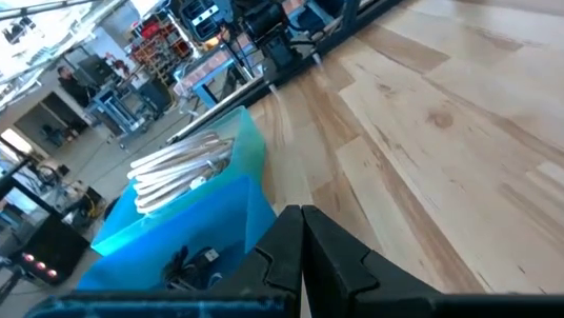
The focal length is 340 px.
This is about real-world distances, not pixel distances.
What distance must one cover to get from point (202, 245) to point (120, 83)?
17.383ft

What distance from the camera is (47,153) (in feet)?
15.213

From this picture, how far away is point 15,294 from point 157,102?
315.1 centimetres

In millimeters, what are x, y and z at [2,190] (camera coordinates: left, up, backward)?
(2935, -326, -3469)

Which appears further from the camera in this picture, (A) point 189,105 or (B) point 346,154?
(A) point 189,105

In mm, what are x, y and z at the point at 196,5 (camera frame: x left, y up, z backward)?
(137, 243, -542)

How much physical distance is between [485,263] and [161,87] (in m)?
5.523

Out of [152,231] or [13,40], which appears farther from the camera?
[13,40]

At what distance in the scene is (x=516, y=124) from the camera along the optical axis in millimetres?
289

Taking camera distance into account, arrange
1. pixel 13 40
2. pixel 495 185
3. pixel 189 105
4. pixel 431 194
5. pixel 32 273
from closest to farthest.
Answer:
pixel 495 185 < pixel 431 194 < pixel 189 105 < pixel 32 273 < pixel 13 40

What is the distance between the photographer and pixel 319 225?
89 millimetres

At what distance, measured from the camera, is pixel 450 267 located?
23.0 cm

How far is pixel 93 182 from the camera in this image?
4.748 metres

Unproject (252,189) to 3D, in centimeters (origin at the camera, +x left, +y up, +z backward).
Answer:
(2.9, -2.9, -32.9)

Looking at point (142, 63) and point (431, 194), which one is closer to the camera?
point (431, 194)

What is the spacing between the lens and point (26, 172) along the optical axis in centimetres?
412.8

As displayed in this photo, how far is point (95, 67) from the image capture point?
15.874ft

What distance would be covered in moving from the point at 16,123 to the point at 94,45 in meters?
1.475

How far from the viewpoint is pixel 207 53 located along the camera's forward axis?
192.9cm

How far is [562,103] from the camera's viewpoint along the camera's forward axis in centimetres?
27.8

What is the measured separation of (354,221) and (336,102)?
254mm

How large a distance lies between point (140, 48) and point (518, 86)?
214.50 inches

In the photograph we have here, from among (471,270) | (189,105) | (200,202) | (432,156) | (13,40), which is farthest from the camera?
(13,40)
